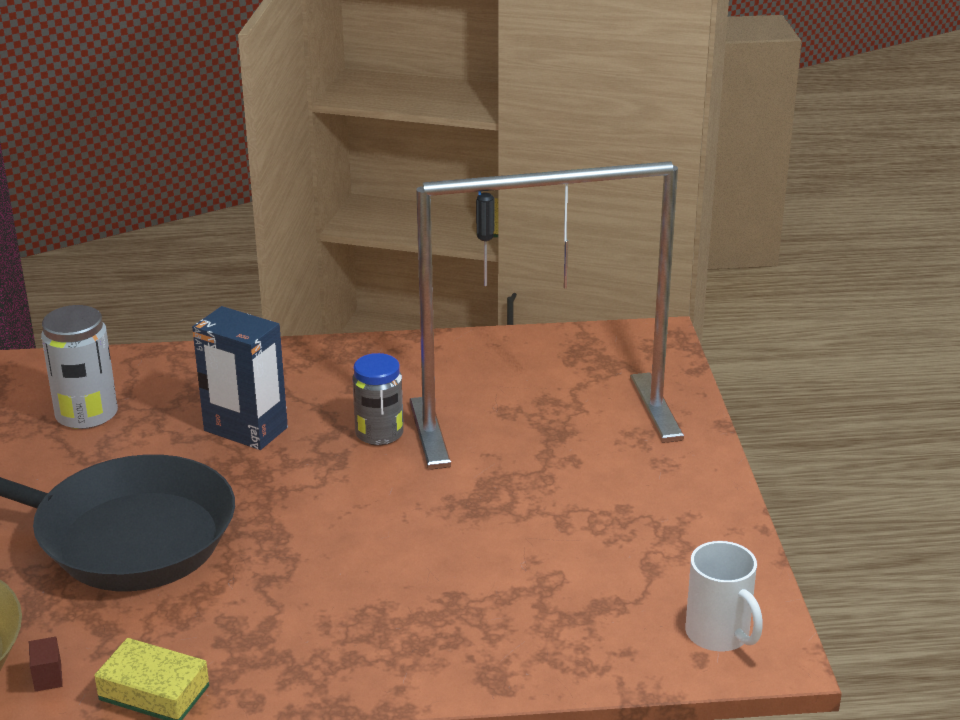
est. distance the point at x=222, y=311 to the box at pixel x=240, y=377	0.10 m
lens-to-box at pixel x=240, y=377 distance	2.08 m
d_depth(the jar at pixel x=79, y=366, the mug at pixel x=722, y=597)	0.37 m
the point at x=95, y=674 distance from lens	1.71 m
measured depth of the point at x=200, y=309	4.11 m
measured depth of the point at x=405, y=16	2.76 m
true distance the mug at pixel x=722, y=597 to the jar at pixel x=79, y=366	0.91 m
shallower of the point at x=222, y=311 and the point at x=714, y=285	The point at x=222, y=311
